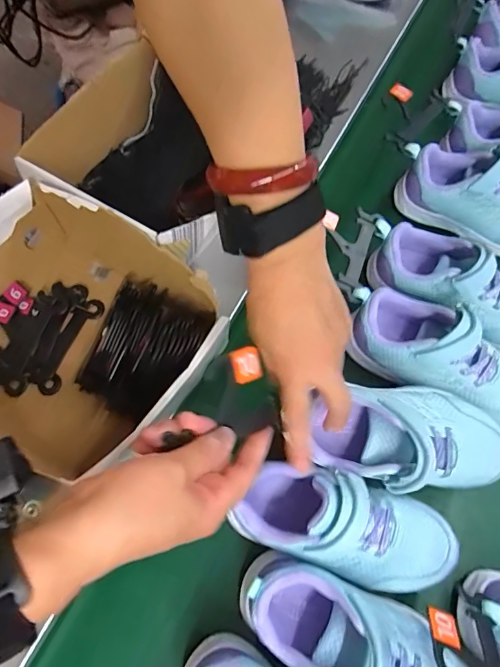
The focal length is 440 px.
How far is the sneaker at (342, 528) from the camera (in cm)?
34.8
